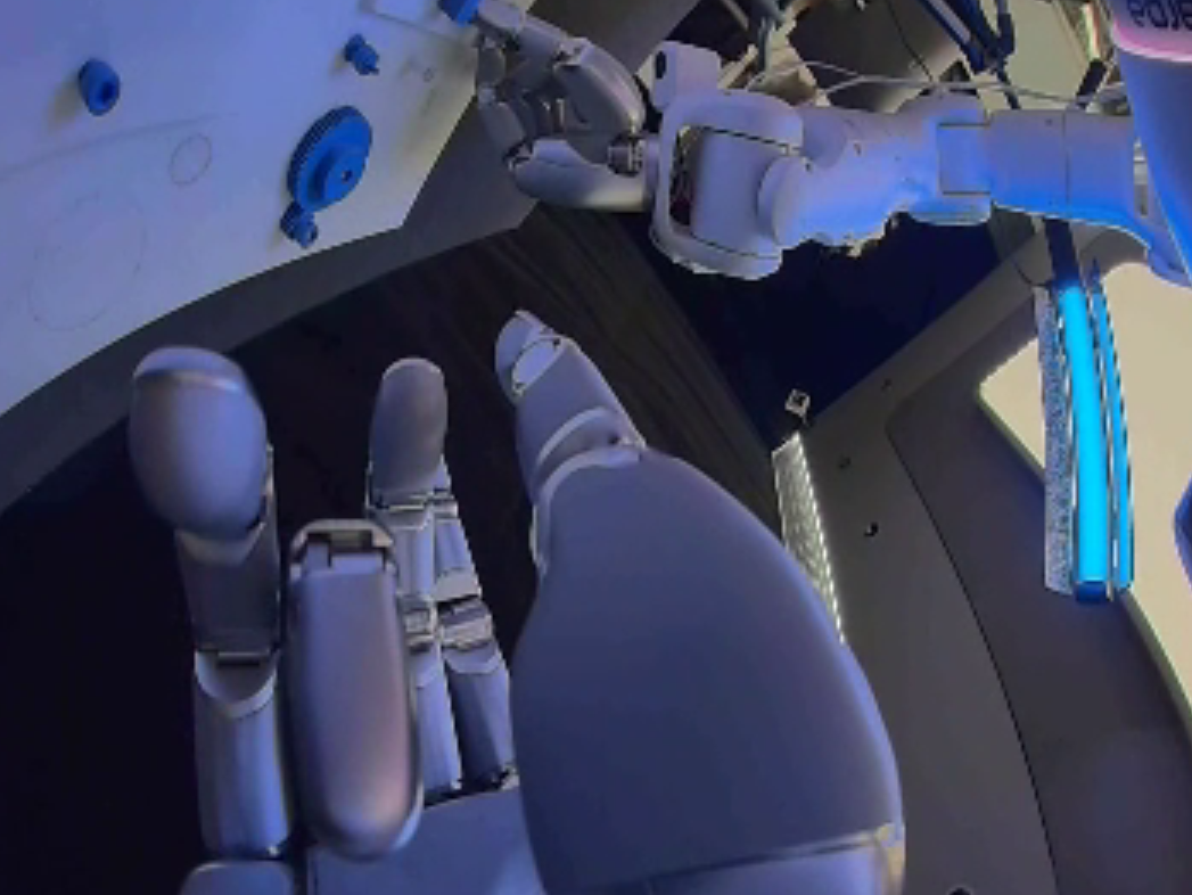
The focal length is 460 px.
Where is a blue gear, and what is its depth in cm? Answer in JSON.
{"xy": [333, 152], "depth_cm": 22.8}
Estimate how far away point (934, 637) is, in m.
1.409
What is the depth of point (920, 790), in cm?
115.9
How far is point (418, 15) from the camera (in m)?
0.201
